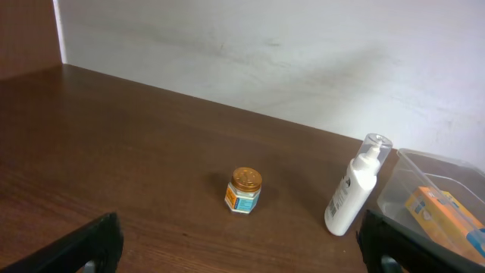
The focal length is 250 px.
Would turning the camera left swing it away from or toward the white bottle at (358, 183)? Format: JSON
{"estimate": "away from"}
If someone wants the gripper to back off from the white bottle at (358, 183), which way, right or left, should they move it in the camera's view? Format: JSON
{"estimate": "left"}
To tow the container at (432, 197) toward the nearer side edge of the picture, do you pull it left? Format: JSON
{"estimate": "no"}
